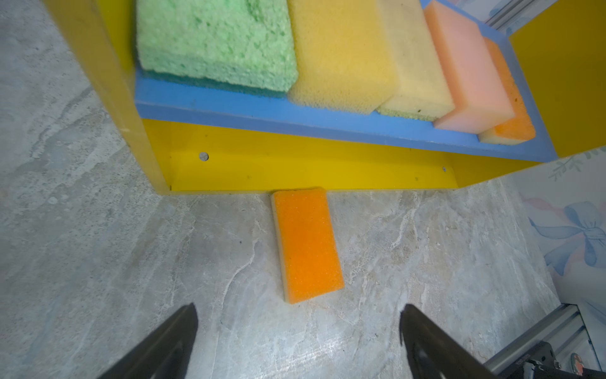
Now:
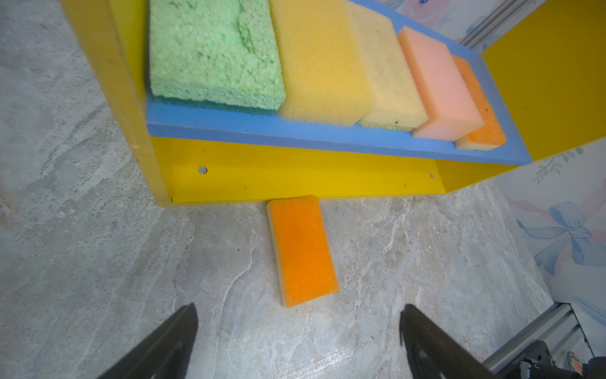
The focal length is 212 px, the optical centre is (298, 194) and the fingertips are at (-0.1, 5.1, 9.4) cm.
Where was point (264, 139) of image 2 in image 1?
[271, 125]
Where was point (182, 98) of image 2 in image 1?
[177, 74]
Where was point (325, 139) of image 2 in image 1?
[340, 128]
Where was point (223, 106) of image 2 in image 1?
[225, 86]
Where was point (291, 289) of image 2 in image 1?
[294, 285]
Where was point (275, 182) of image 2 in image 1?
[281, 172]
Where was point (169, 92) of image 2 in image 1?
[161, 66]
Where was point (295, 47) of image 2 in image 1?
[310, 17]
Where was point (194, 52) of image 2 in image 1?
[191, 17]
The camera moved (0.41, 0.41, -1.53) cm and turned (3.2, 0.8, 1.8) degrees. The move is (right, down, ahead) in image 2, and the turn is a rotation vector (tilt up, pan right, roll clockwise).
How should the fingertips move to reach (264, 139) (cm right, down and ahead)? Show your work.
Same point in image 1: (271, 125)
Lens distortion: small
Corrected for the turn = (271, 125) rotated by (-3.2, -0.8, -1.8) degrees = (267, 139)
Shift in x = 267 - 264 = 3 px, too small to triangulate
Depth by eye ~ 14.1 cm
Right of the camera ~ -2.2 cm
Down from the camera ~ -3.4 cm
From the fingertips = (right, down, depth) - fingertips = (-2.2, -3.4, 14.1) - (-0.1, 5.1, 9.4) = (-2.1, -8.5, 4.7) cm
Would the fingertips close on that exact spot? no
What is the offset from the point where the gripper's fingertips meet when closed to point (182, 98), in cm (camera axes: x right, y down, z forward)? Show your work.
Same point in image 1: (177, 74)
Lens distortion: small
Corrected for the turn = (177, 74) rotated by (-3.2, -0.8, -1.8) degrees = (173, 92)
Shift in x = 173 - 182 = -9 px, too small to triangulate
Depth by eye ~ 11.6 cm
Right of the camera ~ -6.3 cm
Down from the camera ~ -4.9 cm
From the fingertips = (right, down, depth) - fingertips = (-6.3, -4.9, 11.6) - (-0.1, 5.1, 9.4) = (-6.2, -10.0, 2.2) cm
Would the fingertips close on that exact spot? no
